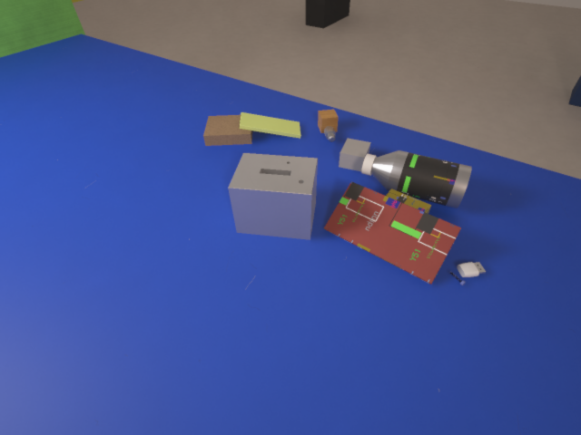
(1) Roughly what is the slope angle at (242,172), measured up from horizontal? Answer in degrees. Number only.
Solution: 0
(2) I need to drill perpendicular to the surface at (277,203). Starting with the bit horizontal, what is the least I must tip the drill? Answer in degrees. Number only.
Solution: 0
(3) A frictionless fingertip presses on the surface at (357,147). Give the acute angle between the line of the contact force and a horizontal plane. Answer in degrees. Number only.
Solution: 90
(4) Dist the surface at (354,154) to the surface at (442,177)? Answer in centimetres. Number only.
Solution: 13.8
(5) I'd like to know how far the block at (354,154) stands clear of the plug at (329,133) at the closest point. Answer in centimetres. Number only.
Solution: 3.1
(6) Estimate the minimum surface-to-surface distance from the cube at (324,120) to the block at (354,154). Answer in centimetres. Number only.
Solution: 6.8
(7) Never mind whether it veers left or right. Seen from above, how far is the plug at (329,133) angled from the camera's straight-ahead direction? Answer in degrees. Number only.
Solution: 5
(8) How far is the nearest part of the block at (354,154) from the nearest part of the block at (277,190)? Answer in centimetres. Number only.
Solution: 9.5
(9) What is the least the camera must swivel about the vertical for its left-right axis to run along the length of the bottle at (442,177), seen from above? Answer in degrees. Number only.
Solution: 25
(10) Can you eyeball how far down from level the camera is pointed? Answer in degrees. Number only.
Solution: 45
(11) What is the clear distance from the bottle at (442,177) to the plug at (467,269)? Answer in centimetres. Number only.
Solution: 8.4
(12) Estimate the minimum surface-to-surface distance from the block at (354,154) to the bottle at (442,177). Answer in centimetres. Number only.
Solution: 0.7
